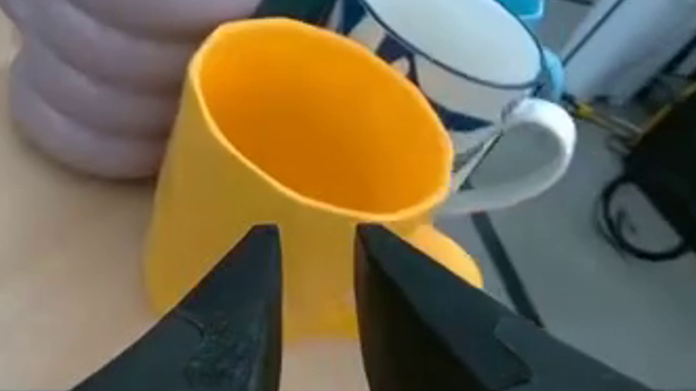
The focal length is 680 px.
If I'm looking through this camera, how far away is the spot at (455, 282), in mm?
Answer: I'd estimate 86 millimeters.
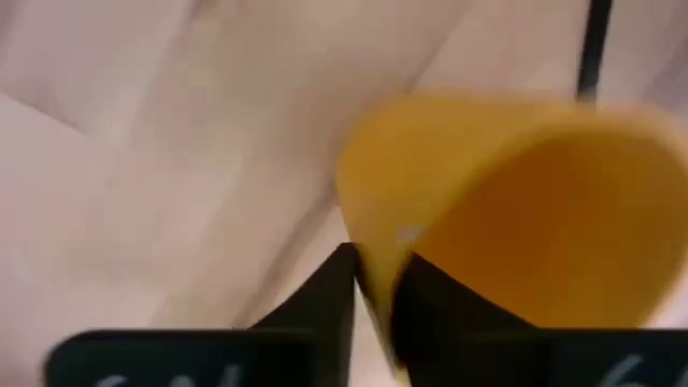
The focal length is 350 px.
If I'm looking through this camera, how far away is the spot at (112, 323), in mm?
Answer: I'd estimate 166 millimeters.
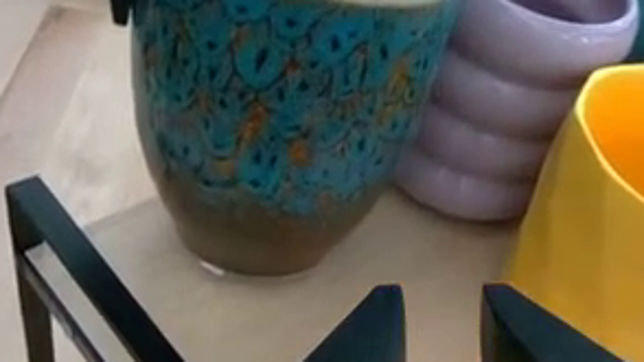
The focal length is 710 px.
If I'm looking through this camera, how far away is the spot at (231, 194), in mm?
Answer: I'd estimate 215 millimeters.
